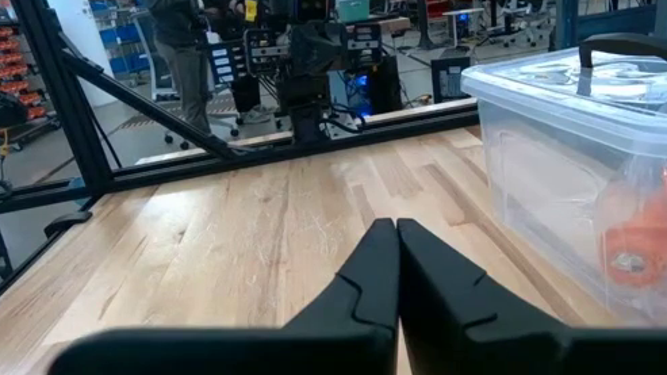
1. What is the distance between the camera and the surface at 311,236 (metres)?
0.497 m, roughly.
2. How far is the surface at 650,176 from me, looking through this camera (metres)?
0.258 m or so.
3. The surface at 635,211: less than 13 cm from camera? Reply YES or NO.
NO
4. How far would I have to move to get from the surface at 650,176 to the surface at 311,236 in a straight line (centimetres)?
I get 32.9 cm.
